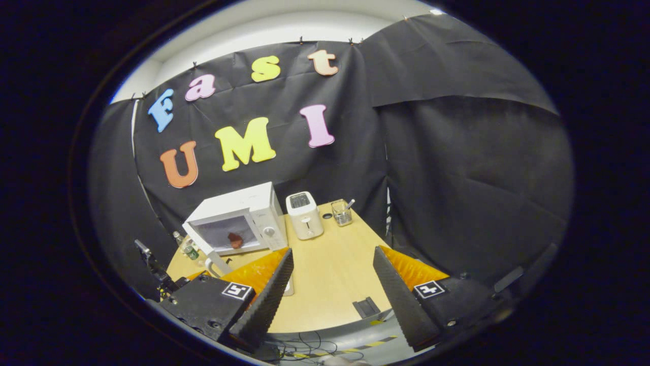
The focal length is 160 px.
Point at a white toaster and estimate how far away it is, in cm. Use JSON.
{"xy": [301, 205], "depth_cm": 69.9}
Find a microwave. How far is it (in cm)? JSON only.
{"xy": [242, 212], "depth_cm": 55.4}
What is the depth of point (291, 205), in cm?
71.3
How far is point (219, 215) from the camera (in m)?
0.533
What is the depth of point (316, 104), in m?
0.875
